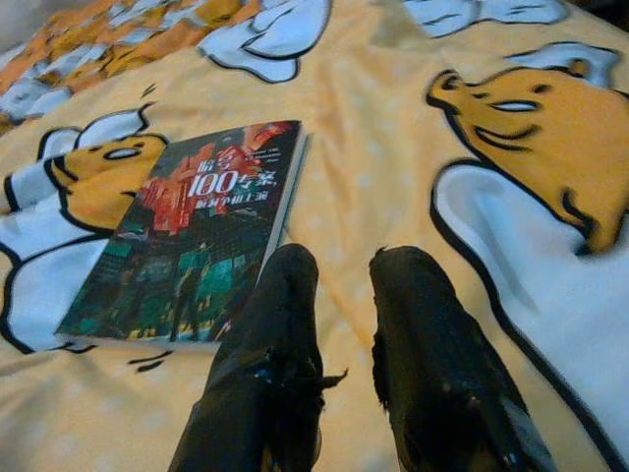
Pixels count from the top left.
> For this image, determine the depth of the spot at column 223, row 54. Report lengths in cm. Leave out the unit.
45.0
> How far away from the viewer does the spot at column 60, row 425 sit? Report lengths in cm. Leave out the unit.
20.7
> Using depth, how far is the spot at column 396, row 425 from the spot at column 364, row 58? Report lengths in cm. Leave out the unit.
30.4
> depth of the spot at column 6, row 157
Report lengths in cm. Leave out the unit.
42.1
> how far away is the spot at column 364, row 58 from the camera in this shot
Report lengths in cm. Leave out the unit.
31.8
